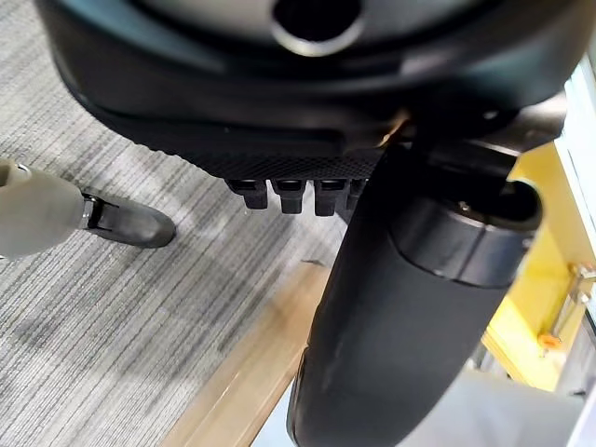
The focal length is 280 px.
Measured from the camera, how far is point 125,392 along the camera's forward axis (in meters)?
0.47

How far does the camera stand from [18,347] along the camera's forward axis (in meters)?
0.41

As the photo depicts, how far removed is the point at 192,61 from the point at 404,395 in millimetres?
89

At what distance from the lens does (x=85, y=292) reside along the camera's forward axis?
44.4cm

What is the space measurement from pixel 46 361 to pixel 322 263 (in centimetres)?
48.9

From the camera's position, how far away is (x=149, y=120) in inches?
2.22

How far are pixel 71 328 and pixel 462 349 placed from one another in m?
0.57

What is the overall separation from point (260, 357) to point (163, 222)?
10.99 inches

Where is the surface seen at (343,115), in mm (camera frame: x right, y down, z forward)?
(6, -22, 52)

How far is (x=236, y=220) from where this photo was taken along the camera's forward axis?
0.53m

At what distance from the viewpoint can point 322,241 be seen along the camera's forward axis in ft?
1.99

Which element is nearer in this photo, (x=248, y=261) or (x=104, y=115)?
(x=104, y=115)

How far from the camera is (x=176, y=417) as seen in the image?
1.642ft

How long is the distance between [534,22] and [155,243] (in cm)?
52.0

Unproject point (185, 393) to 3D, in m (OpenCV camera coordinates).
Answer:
(-0.228, 0.285, 0.505)

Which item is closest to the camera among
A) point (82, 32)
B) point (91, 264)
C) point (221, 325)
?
point (82, 32)

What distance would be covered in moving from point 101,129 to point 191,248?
0.763 feet

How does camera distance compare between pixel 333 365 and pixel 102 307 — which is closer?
pixel 333 365

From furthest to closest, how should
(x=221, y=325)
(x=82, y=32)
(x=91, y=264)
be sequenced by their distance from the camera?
(x=221, y=325)
(x=91, y=264)
(x=82, y=32)

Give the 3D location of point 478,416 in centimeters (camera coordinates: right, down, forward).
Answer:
(12.6, 13.9, 21.4)

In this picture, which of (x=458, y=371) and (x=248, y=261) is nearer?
(x=458, y=371)

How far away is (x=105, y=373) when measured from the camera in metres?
0.46

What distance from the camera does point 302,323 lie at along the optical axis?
45.5 centimetres
